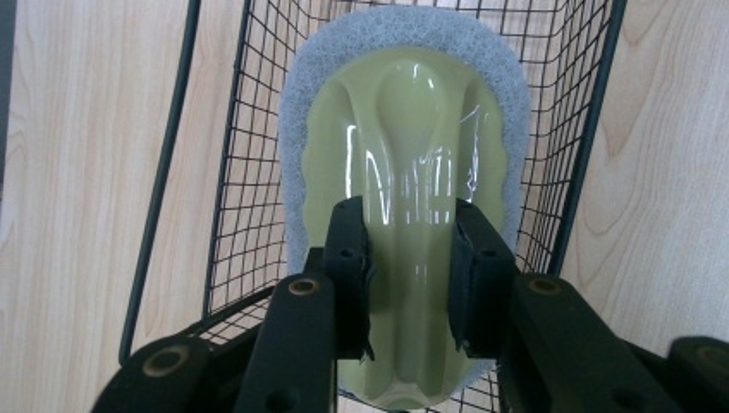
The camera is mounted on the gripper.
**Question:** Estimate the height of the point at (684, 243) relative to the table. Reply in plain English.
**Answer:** Its height is 0 millimeters.

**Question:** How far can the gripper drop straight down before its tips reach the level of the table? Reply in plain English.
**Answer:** I'd estimate 112 millimeters.

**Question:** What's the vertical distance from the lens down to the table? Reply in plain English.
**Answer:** It's 222 millimeters up.

